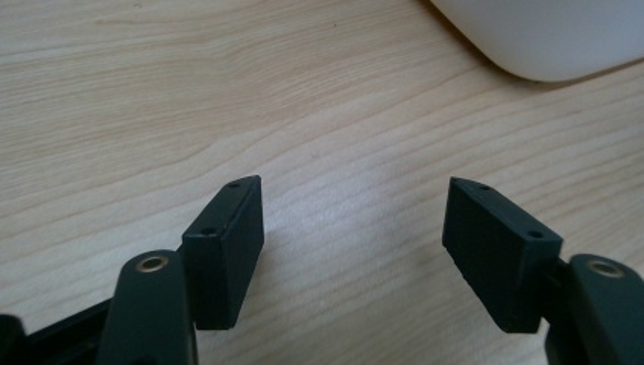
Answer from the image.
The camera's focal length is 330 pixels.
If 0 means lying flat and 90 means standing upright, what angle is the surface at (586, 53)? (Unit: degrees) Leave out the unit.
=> 87
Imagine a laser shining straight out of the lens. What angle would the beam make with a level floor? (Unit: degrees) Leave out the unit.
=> 61
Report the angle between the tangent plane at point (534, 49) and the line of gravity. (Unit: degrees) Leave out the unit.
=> 5
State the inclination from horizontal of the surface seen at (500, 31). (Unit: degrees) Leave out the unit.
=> 84
